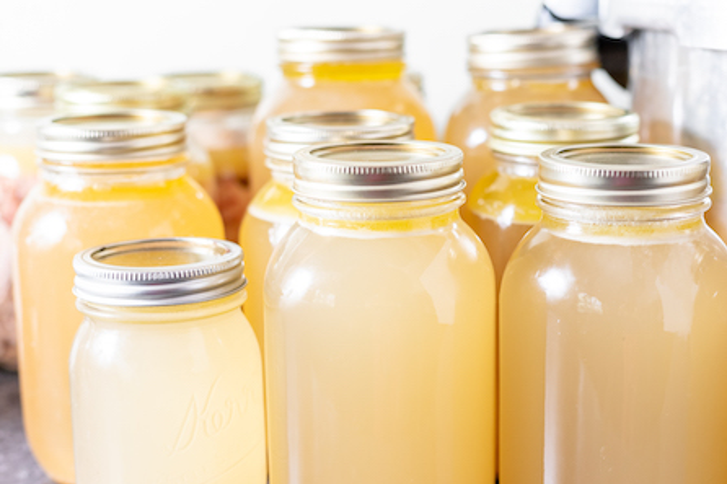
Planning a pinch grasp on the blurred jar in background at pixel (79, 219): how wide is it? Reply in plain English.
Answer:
Somewhere near 0.098 metres.
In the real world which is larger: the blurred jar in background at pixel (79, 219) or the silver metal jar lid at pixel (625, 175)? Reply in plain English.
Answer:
I think the blurred jar in background.
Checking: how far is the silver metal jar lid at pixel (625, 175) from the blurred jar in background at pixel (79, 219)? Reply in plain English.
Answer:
I'd say 0.273 metres.
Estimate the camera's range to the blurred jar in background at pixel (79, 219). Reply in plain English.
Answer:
Roughly 0.839 metres from the viewpoint.
